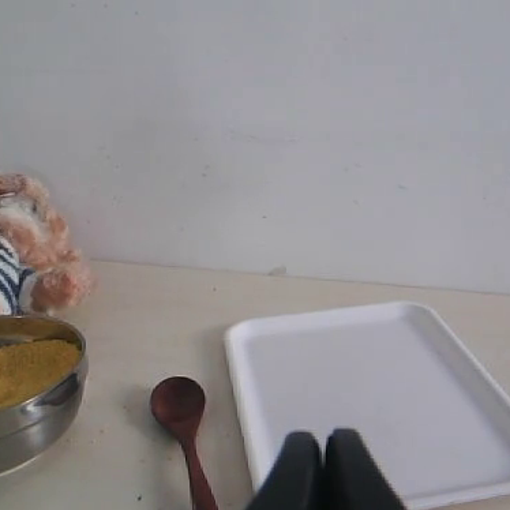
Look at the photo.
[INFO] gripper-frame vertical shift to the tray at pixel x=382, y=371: Down: 18.0 centimeters
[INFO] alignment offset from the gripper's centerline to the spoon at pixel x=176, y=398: Left: 10.8 centimeters and down: 17.4 centimeters
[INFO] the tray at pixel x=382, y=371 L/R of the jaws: Right
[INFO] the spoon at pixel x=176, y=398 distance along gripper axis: 34.6 centimeters
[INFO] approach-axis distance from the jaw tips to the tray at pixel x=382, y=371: 40.1 centimeters
